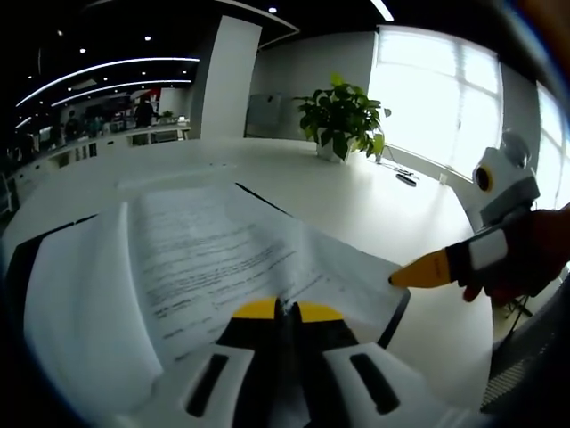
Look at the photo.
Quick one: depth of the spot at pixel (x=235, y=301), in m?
About 0.113 m
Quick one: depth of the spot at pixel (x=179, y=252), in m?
About 0.141 m
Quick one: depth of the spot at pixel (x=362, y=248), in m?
About 0.212 m
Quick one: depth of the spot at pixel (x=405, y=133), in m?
About 1.740 m
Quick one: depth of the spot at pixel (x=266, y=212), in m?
About 0.239 m
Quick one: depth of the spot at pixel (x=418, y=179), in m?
About 0.888 m
